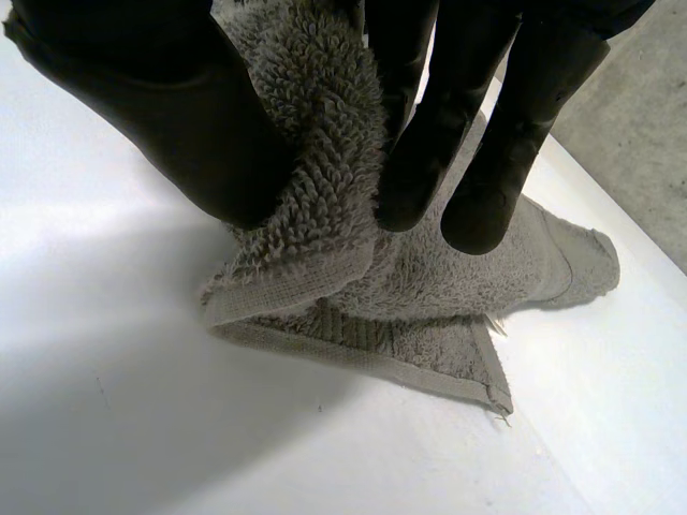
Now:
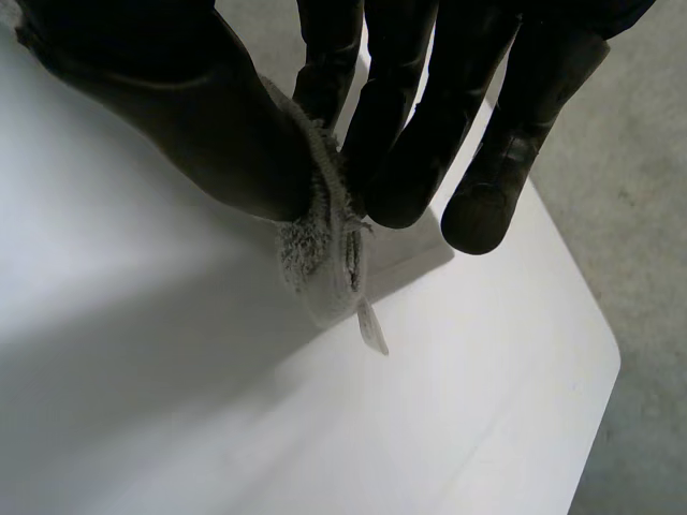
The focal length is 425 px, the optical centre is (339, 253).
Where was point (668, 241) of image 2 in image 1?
out of view
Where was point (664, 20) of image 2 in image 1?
out of view
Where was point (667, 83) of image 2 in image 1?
out of view
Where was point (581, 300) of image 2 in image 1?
out of view
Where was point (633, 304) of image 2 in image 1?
out of view
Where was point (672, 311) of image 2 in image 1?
out of view
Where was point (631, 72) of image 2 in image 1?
out of view
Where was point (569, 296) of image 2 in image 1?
out of view
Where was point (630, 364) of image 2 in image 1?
out of view
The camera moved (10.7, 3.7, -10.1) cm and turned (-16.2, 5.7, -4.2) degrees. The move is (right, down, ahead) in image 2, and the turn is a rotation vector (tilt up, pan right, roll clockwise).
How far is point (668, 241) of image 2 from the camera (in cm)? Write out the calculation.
Match in image 1: out of view, so can't triangulate
Depth ≈ 60.6 cm
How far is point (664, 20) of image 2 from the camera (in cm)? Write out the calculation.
Match in image 1: out of view, so can't triangulate
Depth ≈ 54.6 cm
